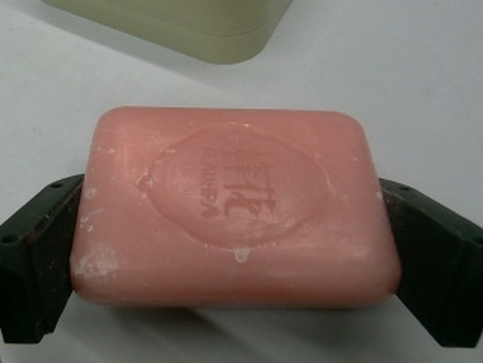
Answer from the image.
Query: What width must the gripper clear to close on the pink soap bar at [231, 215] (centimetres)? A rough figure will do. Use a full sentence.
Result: Edge to edge, the pink soap bar at [231, 215] spans 5 centimeters.
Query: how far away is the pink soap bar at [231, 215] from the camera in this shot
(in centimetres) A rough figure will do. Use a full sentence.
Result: The image puts the pink soap bar at [231, 215] at a depth of 7 centimeters.
